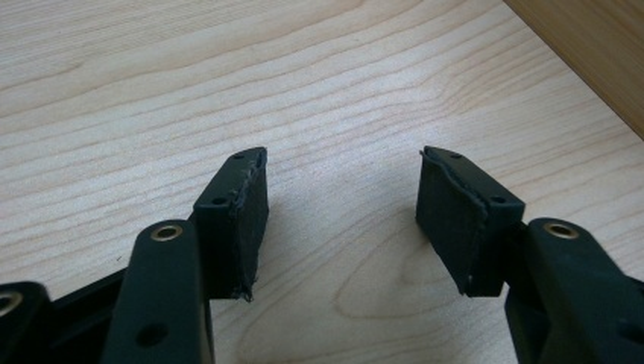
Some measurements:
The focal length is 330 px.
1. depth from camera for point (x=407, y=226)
10.4 cm
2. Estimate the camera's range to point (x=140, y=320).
4.5 cm
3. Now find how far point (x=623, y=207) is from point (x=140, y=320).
13.9 cm
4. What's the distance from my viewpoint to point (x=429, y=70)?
13.3 cm
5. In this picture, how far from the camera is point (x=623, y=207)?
10.8 cm
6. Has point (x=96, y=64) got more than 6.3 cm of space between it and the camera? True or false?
True
